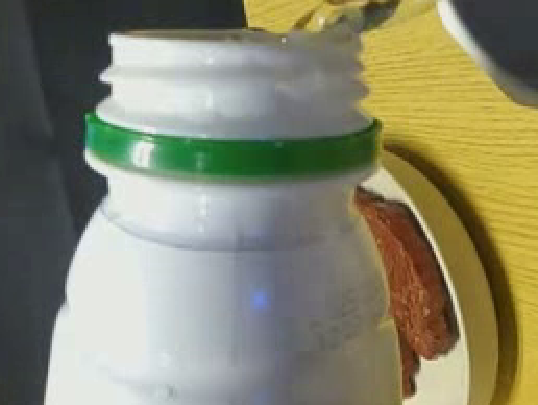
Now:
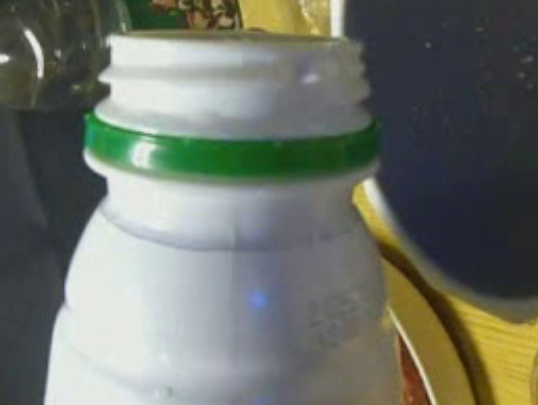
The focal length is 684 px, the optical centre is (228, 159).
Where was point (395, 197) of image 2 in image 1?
[467, 15]
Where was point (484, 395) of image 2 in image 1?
[505, 304]
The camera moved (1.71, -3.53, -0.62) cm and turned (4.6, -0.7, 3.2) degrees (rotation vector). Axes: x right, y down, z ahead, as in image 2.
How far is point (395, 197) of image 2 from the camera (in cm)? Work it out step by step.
In image 1: (467, 15)
Lens distortion: too large to triangulate
Estimated depth ≈ 14.6 cm
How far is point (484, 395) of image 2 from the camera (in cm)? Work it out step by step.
In image 1: (505, 304)
Lens distortion: too large to triangulate
Estimated depth ≈ 32.0 cm
